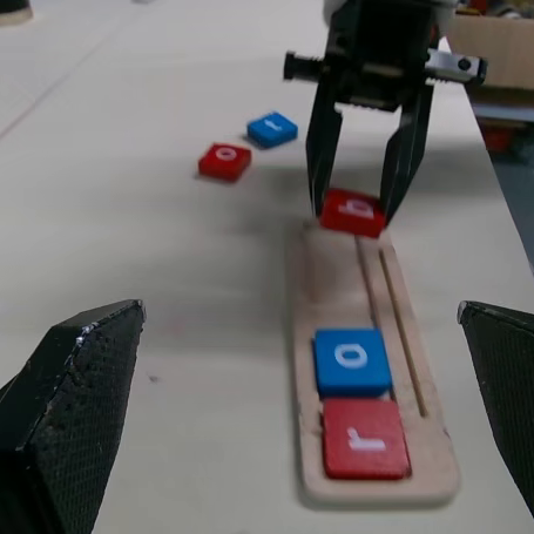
Q1. Please work out how wide the red block @ (225,161) is.
[A] 0.4 centimeters [B] 1.6 centimeters [C] 3.2 centimeters [D] 0.8 centimeters
A1. C

Q2. Would a ruler show the blue block @ (352,369) as wider than 1 centimeter?
[A] Yes [B] No
A2. A

